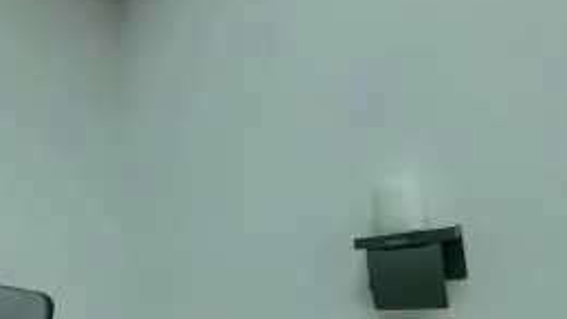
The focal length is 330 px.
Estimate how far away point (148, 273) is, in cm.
112.2
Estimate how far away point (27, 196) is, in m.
0.982
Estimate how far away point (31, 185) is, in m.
0.999
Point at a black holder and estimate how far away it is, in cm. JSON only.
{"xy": [409, 269], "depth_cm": 52.2}
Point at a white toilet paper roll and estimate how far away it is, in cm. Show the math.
Position in the image: (396, 205)
Edges: (397, 174), (397, 232)
Size in the image = 232 − 174 = 58 px
Real size ≈ 9.9 cm
Distance = focal length × real size ÷ size in the image = 330 × 9.9 ÷ 58 = 56.3 cm
